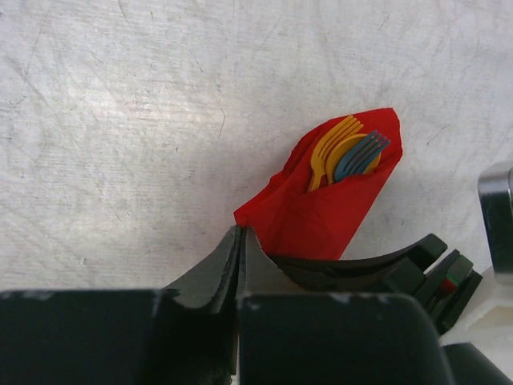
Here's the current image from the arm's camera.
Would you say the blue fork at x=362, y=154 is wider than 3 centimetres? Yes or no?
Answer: no
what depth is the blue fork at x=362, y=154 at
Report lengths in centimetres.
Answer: 23.3 centimetres
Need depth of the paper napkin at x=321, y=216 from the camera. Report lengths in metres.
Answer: 0.230 metres
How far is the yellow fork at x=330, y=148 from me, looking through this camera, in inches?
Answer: 9.1 inches
